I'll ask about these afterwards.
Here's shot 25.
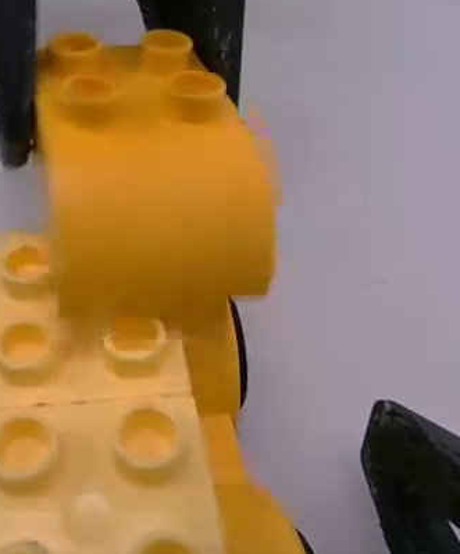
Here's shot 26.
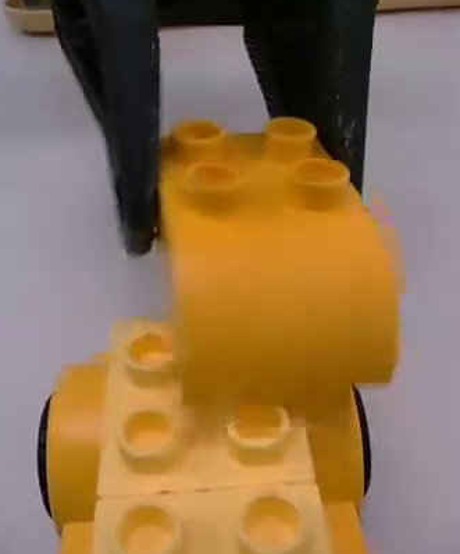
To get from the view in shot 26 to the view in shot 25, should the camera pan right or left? Right.
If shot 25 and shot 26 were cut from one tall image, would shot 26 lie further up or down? Up.
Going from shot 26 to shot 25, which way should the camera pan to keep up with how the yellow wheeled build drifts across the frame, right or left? Left.
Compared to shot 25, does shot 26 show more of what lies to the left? Yes.
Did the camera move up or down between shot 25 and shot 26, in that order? Up.
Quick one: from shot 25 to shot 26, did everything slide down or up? Down.
